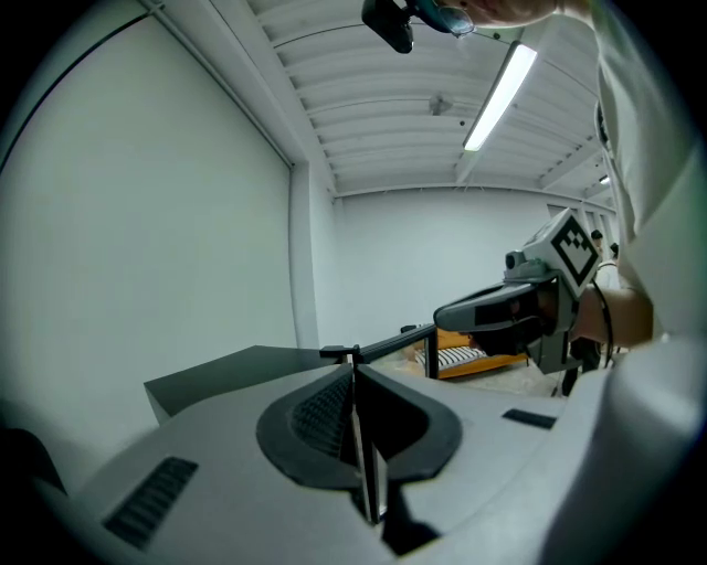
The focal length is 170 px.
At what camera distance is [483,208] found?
221.6 centimetres

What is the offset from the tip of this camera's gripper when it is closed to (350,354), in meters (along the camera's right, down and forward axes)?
(-0.015, 0.142, 0.320)

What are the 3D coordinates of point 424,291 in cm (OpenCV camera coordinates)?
(103.9, 13.3, 230.6)

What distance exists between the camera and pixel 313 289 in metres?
1.447

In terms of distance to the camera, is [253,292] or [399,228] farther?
[399,228]

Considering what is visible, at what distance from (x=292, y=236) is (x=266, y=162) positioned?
0.694 metres

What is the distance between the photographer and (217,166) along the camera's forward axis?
656mm

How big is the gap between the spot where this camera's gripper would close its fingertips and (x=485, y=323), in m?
0.135

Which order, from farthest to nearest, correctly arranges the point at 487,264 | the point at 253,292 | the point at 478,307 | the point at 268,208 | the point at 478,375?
the point at 487,264
the point at 478,375
the point at 268,208
the point at 253,292
the point at 478,307

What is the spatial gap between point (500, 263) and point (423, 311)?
1531mm

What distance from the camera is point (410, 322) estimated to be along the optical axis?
2314 mm

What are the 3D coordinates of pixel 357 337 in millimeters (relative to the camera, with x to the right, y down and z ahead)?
(61, 807, 2393)

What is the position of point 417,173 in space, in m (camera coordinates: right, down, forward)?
(1.000, -1.715, 2.244)

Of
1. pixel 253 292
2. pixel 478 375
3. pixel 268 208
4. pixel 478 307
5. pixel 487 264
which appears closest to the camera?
pixel 478 307

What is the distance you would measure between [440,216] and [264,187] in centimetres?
238.6

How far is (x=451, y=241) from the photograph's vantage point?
2279 millimetres

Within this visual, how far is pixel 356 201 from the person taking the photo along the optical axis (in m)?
2.498

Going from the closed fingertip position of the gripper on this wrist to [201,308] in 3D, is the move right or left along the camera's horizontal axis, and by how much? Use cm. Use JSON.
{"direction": "left", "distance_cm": 69.7}

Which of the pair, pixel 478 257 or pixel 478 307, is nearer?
pixel 478 307

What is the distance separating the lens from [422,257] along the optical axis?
2.329 metres

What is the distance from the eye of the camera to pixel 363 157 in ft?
6.293

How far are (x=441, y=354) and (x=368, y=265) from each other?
60.51 inches

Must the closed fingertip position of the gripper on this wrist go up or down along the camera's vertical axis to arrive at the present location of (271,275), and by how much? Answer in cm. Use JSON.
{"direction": "up", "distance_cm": 11.0}

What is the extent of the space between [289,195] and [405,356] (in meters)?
1.721

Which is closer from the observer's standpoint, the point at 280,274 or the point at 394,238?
the point at 280,274

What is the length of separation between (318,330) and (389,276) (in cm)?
136.2

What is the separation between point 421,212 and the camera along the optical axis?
2352mm
